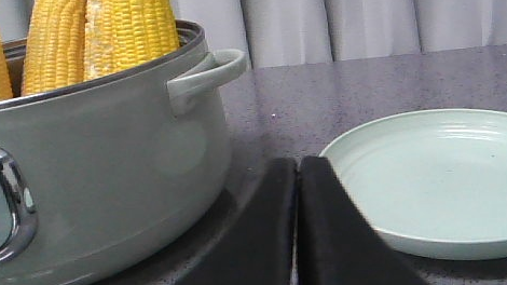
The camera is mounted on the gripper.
The approach depth from the fingertips to the green plate at (470, 176) is about 0.247 meters.
Measured against the claw, the green plate at (470, 176) lies right.
